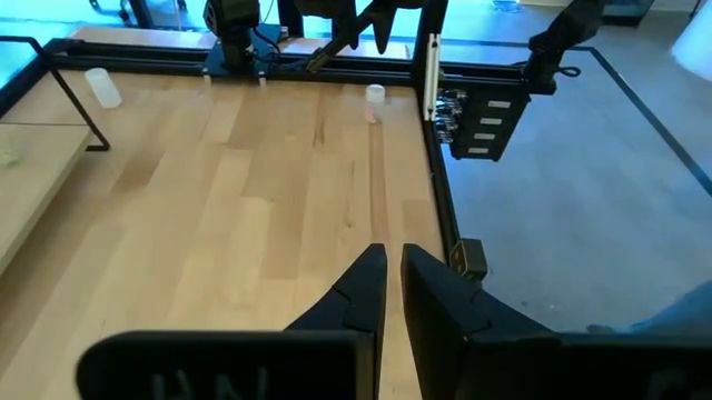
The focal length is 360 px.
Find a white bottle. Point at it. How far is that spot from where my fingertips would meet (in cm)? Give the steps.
Where the fingertips would meet: pixel (392, 266), depth ≈ 11.0 cm
White bottle: pixel (374, 90), depth ≈ 62.7 cm
Ahead = object depth - fingertip depth = 62.7 - 11.0 = 51.7 cm
Right of the fingertips ≈ 1.6 cm
Down from the fingertips ≈ -21.6 cm
Straight-line distance = √(ahead² + right² + down²) = √(51.7² + 1.6² + (-21.6)²) = 56.1 cm
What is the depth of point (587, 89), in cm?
247.0
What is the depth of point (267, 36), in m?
0.762
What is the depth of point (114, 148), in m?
0.574
